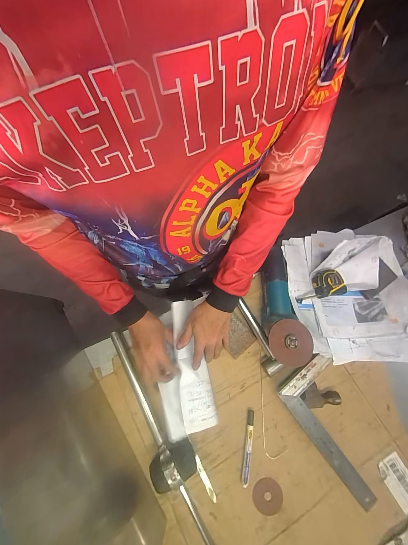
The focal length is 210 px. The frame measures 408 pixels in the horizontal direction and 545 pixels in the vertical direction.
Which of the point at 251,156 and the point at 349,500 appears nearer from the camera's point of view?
the point at 251,156

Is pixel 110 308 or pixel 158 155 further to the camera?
pixel 110 308

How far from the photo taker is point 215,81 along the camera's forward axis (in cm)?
14.1

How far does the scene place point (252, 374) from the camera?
51.5 cm

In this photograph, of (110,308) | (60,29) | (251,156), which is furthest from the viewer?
(110,308)

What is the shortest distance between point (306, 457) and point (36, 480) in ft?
1.804

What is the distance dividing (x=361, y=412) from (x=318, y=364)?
152 millimetres

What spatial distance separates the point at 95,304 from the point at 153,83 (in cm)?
180.4

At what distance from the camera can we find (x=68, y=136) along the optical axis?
0.469 feet

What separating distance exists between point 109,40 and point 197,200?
131 mm

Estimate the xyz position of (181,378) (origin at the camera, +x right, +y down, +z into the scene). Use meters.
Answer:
(-0.049, 0.236, 0.471)

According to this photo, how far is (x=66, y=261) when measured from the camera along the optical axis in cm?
36.9

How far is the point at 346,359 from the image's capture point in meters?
0.496

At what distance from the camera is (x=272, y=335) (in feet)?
1.498

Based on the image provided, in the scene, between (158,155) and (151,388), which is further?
(151,388)

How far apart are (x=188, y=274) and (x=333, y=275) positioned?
0.383 metres

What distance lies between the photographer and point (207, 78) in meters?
0.138

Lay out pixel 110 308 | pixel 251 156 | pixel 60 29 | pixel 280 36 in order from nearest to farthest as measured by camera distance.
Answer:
pixel 60 29 → pixel 280 36 → pixel 251 156 → pixel 110 308

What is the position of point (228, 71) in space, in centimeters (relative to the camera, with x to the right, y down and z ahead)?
(1.6, -13.3, 14.0)

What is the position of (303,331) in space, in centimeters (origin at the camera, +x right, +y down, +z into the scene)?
(22.0, 13.0, 46.6)

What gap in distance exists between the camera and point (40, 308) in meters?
0.464

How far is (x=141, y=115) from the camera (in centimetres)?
14.6

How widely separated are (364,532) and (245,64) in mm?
798
